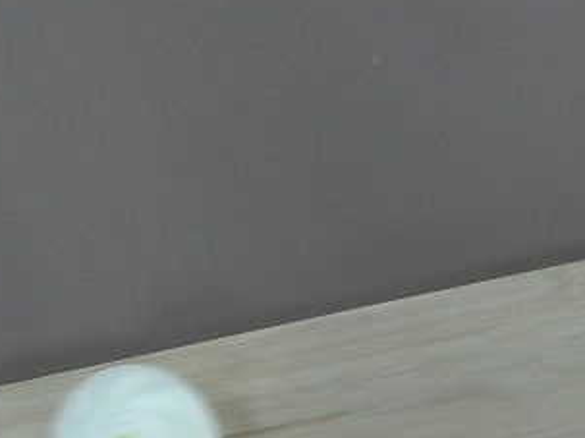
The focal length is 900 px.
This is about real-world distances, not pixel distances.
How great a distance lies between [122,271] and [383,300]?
0.11m

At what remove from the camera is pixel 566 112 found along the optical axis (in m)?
0.37

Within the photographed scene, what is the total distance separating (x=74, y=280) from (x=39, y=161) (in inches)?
2.11

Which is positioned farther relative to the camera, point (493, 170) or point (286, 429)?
point (493, 170)

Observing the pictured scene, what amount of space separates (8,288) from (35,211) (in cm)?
3.4

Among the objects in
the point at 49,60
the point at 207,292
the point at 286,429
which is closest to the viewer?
the point at 286,429

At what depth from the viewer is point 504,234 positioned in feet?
1.18

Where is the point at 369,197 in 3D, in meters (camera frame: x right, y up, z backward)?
(0.032, 0.009, -0.368)

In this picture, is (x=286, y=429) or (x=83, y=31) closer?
(x=286, y=429)

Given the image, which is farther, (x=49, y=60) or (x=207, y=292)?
(x=49, y=60)

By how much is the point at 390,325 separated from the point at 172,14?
16.2 cm

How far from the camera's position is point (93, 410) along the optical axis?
310 mm

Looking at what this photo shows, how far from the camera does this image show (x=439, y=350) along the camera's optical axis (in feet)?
1.12

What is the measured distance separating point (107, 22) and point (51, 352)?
5.59 inches

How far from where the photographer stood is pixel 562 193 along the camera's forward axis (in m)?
0.36

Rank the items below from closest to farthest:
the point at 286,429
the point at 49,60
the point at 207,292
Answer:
the point at 286,429, the point at 207,292, the point at 49,60

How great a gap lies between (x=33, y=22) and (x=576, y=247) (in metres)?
0.25

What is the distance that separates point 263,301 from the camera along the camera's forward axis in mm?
363

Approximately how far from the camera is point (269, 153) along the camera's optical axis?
0.38 metres

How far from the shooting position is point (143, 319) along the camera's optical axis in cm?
36.6

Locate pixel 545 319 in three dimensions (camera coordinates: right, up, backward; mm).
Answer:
(97, -38, -339)

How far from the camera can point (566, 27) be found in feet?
1.23

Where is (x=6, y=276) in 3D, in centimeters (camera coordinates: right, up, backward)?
(-11.8, -2.4, -37.2)
